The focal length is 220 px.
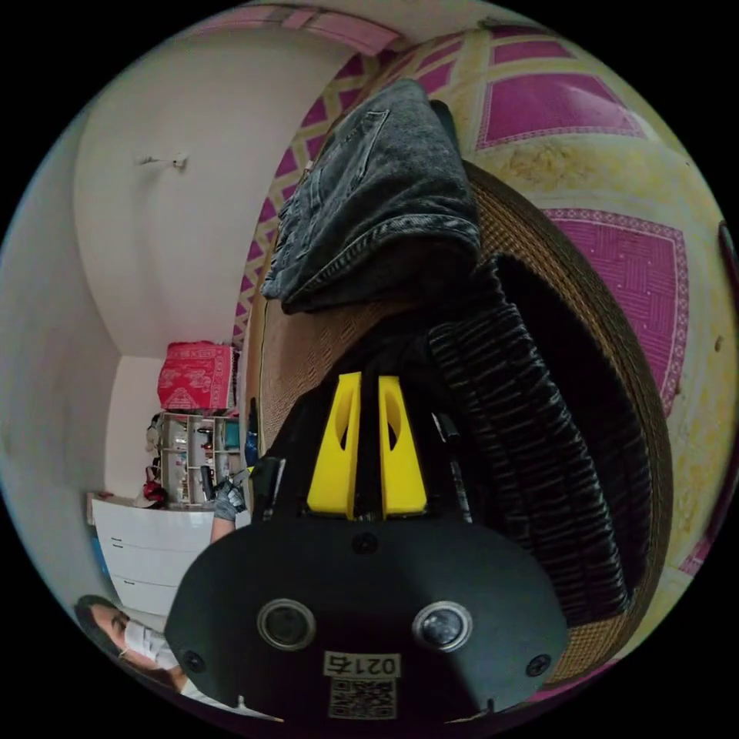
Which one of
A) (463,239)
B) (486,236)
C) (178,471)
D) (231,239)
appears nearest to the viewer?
(463,239)

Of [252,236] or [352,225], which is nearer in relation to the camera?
[352,225]

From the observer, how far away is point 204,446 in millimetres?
3086

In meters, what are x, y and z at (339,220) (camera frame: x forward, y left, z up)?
(0.220, 0.029, 0.185)

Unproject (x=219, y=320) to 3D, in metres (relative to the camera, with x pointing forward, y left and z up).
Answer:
(2.970, 2.337, 0.879)

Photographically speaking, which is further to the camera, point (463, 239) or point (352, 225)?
point (352, 225)

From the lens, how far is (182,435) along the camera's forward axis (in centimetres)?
297.6

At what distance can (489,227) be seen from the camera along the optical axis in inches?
7.37

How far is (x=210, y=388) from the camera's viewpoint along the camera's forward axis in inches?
121.96

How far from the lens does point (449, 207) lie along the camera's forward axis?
13.6cm

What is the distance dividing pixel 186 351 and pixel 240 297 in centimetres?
163.7

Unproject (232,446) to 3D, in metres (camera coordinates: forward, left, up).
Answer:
(3.351, 2.349, -1.263)

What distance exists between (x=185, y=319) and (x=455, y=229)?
396.0 cm

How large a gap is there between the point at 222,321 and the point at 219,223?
5.537 ft

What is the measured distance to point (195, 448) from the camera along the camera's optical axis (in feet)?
9.90

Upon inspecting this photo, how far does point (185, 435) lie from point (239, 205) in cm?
368.0

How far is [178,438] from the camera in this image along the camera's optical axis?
2918 millimetres

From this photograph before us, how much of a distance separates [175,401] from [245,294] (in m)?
2.16

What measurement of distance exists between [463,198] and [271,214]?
244.2 cm

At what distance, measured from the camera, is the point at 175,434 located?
2918 millimetres

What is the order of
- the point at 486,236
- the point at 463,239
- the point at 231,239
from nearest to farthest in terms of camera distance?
the point at 463,239, the point at 486,236, the point at 231,239

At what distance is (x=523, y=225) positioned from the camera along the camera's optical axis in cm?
15.5

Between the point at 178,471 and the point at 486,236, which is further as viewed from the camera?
the point at 178,471
